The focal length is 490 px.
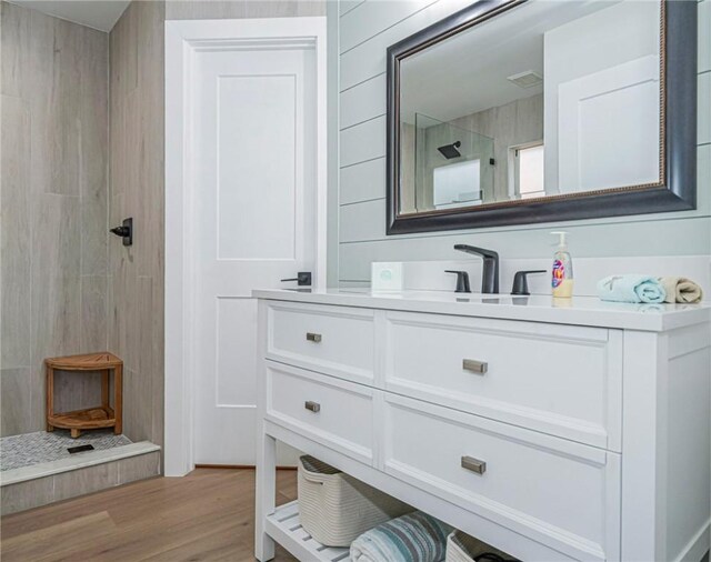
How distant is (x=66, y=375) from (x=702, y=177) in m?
3.21

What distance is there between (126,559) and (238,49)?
7.34 feet

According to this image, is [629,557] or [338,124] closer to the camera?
[629,557]

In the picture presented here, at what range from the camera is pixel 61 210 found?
2895 mm

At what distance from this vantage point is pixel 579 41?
136 centimetres

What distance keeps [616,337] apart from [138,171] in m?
2.53

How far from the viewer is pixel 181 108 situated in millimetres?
2393

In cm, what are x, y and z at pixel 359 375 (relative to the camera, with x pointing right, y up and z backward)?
(1, -25, -127)

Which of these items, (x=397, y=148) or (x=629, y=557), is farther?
(x=397, y=148)

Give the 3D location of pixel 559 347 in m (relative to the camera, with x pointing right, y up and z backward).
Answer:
(0.36, -0.12, -0.87)

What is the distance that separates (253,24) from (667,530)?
2.44 m

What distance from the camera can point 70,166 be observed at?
115 inches

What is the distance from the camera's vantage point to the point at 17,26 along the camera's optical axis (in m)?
2.74

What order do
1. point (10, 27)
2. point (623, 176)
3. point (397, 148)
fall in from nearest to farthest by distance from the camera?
point (623, 176) < point (397, 148) < point (10, 27)

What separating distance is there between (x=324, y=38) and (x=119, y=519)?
2251mm

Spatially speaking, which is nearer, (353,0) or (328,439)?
(328,439)

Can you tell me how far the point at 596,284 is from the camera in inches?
51.5

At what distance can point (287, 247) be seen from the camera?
7.97ft

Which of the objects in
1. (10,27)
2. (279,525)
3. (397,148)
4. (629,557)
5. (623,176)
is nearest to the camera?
(629,557)

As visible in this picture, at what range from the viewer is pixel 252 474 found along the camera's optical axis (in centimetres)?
239

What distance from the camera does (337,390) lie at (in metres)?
1.34

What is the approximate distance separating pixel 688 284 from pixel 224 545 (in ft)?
5.50

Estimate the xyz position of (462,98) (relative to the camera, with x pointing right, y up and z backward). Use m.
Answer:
(0.37, 0.63, -1.68)
